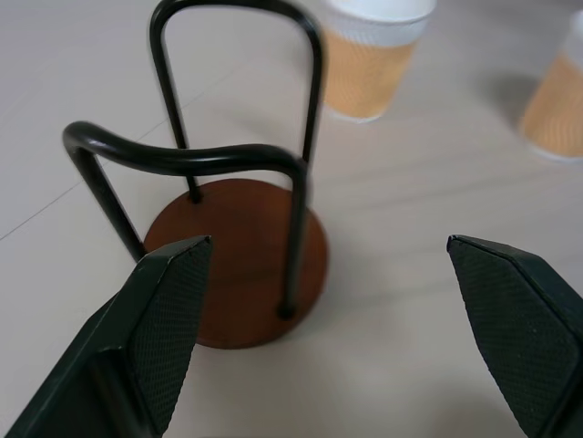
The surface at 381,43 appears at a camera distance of 24 cm.
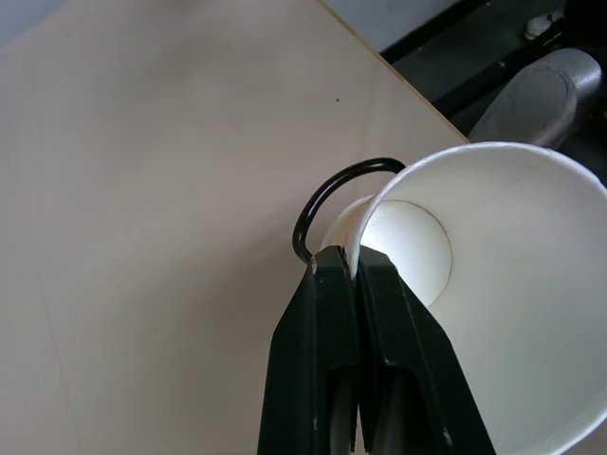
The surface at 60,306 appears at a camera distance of 34 cm.
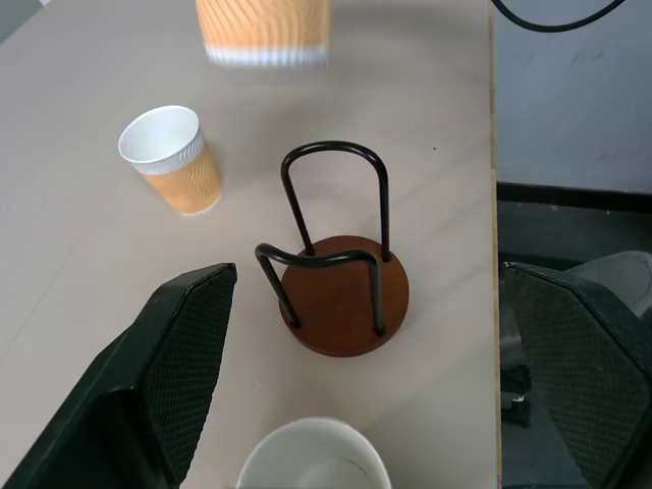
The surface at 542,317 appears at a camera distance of 9 cm.
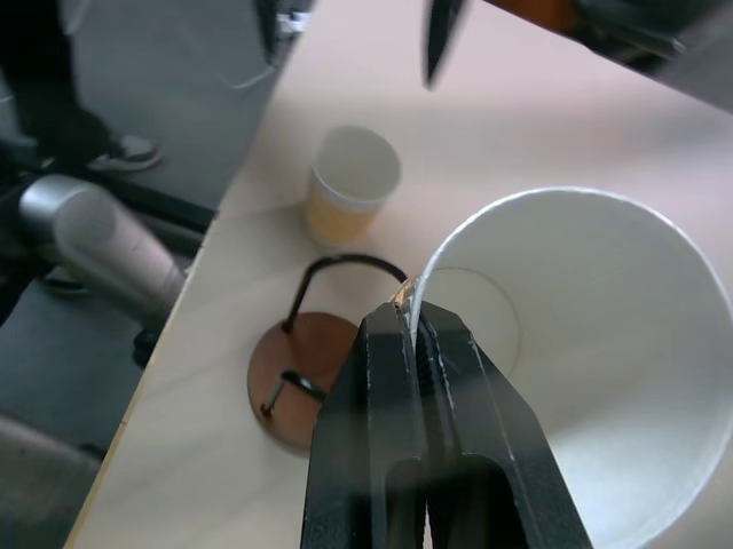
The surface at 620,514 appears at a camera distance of 9 cm.
